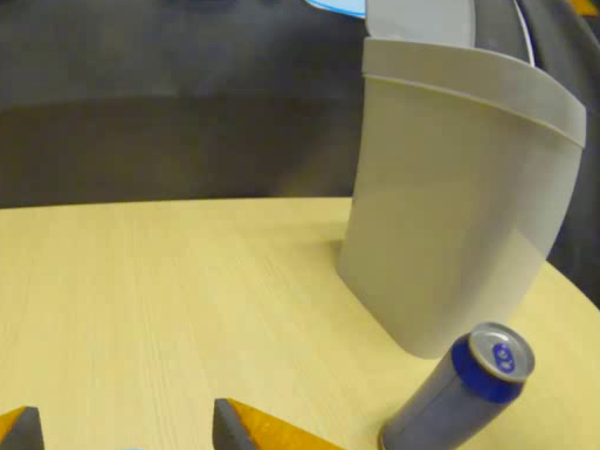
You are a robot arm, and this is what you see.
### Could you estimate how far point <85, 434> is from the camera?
roughly 0.179 meters

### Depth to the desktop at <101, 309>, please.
roughly 0.298 meters

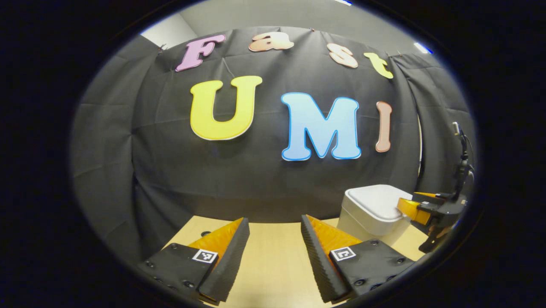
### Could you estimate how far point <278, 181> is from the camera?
roughly 0.584 meters

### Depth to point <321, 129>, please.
roughly 0.563 meters

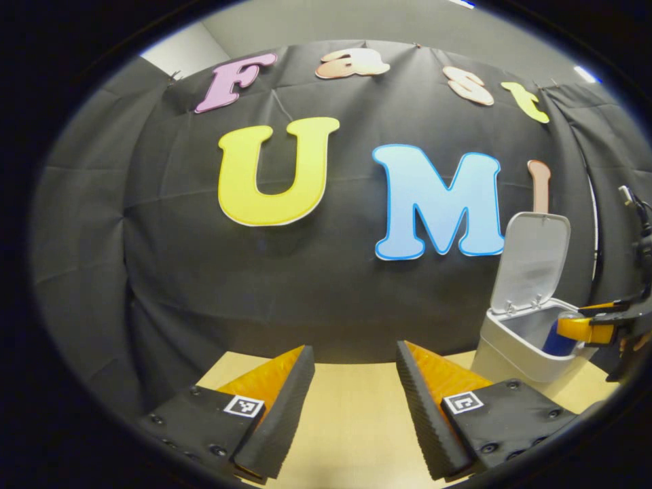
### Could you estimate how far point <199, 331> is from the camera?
roughly 0.593 meters

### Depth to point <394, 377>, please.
roughly 0.473 meters

